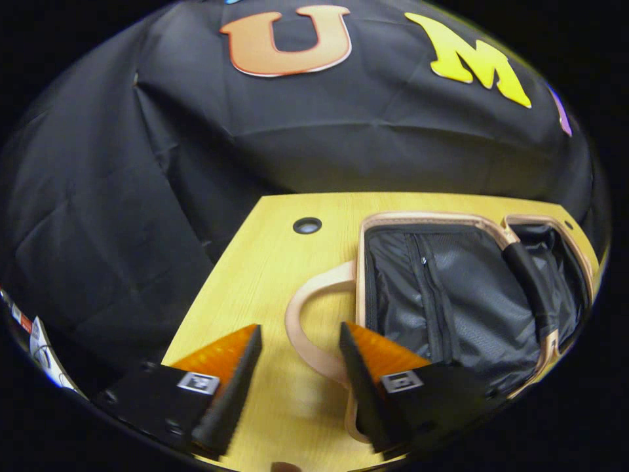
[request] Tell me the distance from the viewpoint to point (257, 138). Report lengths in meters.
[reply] 0.435 meters
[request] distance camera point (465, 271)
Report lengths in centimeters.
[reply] 20.8 centimeters
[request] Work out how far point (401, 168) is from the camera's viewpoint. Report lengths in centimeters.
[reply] 45.0 centimeters
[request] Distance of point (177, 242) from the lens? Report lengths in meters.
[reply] 0.496 meters
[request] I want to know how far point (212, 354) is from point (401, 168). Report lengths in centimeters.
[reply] 51.8 centimeters
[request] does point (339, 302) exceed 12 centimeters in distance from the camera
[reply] yes
